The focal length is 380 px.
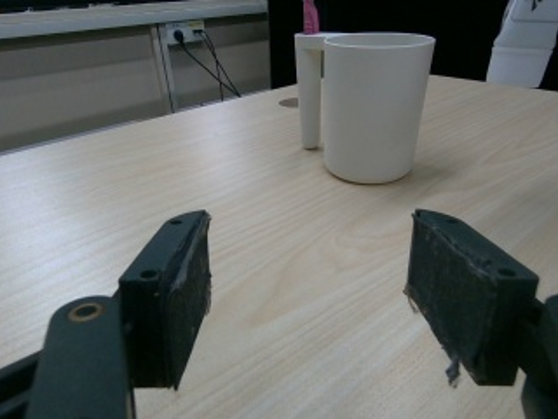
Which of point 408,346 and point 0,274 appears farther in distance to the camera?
point 0,274

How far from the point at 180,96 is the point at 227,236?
1.50 metres

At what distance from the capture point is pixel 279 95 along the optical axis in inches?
21.20

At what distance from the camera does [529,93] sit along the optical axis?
0.47 m

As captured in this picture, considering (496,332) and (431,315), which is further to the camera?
(431,315)

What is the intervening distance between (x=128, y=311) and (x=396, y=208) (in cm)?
21.3

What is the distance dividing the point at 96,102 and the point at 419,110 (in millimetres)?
1419

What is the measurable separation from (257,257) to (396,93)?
0.14 m

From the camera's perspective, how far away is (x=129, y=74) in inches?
56.90

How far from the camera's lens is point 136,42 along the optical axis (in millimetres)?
1416

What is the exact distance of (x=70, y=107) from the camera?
4.448 ft

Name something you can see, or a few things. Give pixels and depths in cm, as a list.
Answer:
- cup (377, 105): 24.9 cm
- tube (527, 41): 19.7 cm

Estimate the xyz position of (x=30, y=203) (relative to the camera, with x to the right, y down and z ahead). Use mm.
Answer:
(-192, -5, 292)

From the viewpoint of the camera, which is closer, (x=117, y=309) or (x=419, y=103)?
(x=117, y=309)

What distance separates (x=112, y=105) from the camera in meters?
1.45

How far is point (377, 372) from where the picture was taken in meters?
0.15

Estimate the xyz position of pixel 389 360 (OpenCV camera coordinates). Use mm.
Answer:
(45, 61, 153)

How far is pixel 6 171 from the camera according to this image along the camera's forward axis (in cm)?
35.1
